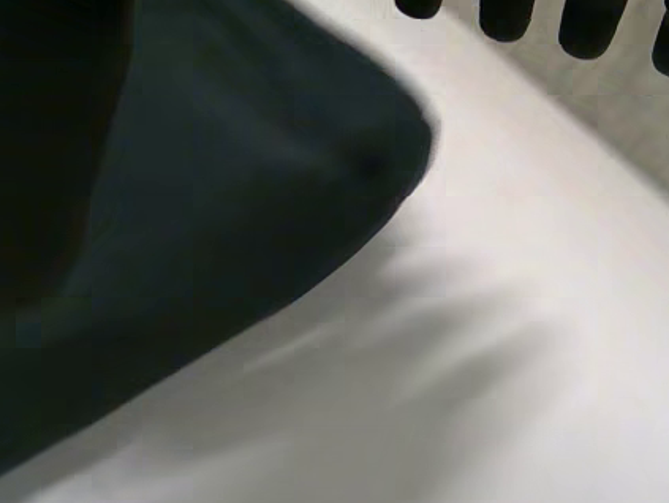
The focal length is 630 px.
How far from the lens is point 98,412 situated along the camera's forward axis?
0.555 feet

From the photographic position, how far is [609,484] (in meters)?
0.226

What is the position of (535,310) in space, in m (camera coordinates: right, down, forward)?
(0.097, 0.029, 0.295)

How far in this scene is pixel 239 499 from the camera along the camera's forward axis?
0.165 metres

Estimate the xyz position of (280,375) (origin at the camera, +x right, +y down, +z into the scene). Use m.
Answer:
(-0.017, 0.040, 0.201)

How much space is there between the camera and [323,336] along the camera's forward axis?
22.2 cm

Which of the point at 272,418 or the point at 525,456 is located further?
the point at 525,456

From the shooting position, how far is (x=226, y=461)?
17.2cm

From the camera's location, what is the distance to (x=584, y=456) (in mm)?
232

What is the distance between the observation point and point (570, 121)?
0.587 metres

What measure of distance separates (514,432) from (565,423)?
0.101 ft

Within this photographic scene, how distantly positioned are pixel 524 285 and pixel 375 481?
157 mm

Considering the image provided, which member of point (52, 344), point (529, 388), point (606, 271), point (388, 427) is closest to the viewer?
point (52, 344)

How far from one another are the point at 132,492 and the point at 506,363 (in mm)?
158

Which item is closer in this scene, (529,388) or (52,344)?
(52,344)

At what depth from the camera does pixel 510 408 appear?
0.235 m

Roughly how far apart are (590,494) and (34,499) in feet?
0.592

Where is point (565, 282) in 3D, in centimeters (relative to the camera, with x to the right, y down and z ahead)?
(12.6, 1.7, 33.0)

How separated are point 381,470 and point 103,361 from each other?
8.7 centimetres

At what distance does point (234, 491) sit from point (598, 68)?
0.556 meters

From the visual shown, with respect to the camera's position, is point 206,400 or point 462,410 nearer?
point 206,400

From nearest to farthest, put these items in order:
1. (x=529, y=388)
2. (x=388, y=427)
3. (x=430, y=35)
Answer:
(x=388, y=427) → (x=529, y=388) → (x=430, y=35)

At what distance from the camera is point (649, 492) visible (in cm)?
23.2
